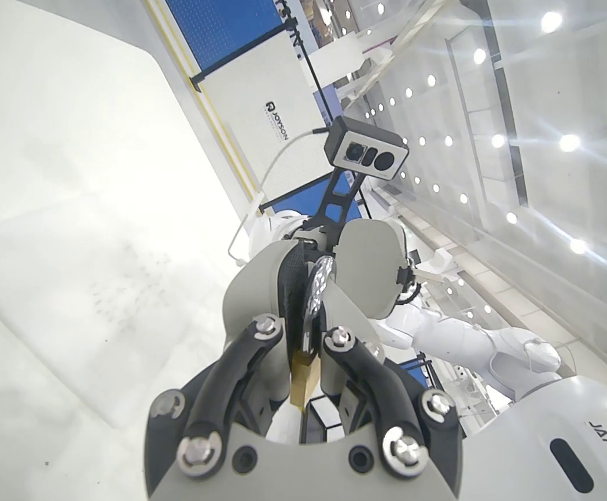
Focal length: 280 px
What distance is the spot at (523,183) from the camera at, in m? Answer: Maybe 5.47 meters.
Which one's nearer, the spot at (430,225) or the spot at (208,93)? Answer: That's the spot at (208,93).
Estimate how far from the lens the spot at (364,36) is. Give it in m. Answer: About 6.28 meters from the camera.
